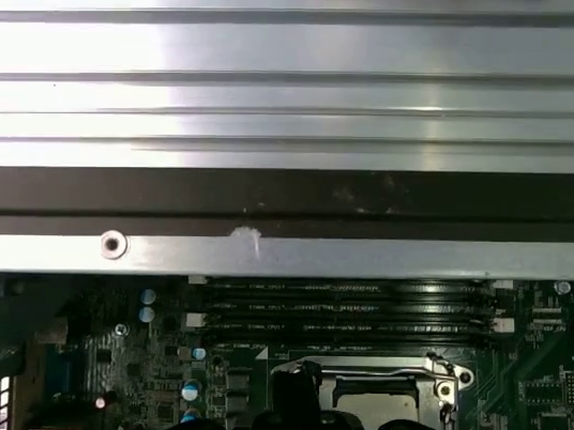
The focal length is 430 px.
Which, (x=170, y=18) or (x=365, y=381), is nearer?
(x=365, y=381)

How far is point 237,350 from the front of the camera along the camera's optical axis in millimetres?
217

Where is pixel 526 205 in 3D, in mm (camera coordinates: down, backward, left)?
(-2, -74, -41)

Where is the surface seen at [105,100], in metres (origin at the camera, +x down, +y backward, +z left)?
(-0.068, -0.246, 0.107)

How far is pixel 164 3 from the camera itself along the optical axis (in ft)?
0.832

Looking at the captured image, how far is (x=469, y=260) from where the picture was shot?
74mm

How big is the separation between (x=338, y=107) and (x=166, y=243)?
0.205 meters

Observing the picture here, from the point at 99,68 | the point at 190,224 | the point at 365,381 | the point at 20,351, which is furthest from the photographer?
the point at 99,68

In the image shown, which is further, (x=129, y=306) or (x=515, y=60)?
(x=515, y=60)

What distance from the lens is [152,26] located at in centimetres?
25.2

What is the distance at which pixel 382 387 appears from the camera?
0.693 feet

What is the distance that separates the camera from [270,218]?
7.4 cm

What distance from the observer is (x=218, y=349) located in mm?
216

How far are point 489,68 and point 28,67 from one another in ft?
0.904

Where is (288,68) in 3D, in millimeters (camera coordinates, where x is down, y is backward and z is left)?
(-87, -255, -1)

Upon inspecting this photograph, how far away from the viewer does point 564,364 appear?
0.223 m

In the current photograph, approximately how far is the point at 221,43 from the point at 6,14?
13.0 centimetres

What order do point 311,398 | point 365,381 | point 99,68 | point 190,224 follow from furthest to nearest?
point 99,68, point 365,381, point 311,398, point 190,224

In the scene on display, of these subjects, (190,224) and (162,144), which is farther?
(162,144)

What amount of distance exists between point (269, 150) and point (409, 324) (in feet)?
0.411

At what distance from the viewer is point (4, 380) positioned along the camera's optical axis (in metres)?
0.172

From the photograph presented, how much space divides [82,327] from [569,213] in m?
0.214
